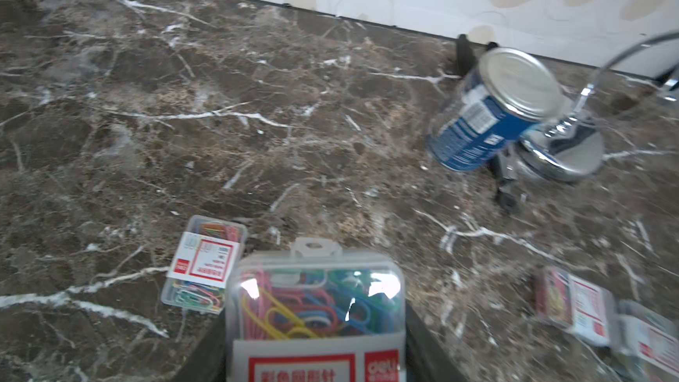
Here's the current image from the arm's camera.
A gripper closing on the tin can @ column 507, row 94 needs an opening of about 78 mm.
The tin can @ column 507, row 94 appears at a camera distance of 246 mm.
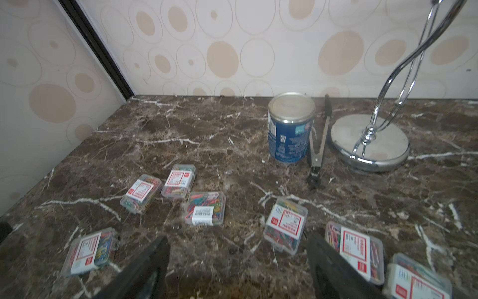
A gripper closing on the can @ column 291, row 111 needs an opening of about 78 mm.
The can @ column 291, row 111 appears at a camera distance of 298 mm.
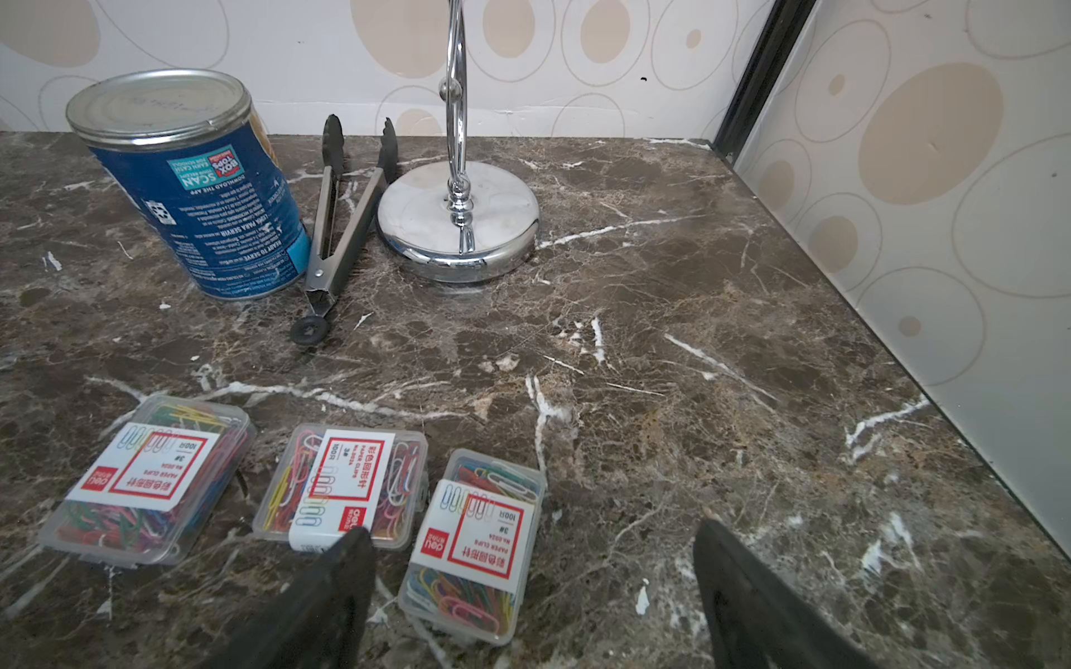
A gripper closing on the blue-labelled tin can @ column 169, row 126 needs an opening of about 83 mm.
The blue-labelled tin can @ column 169, row 126 appears at a camera distance of 197 mm.
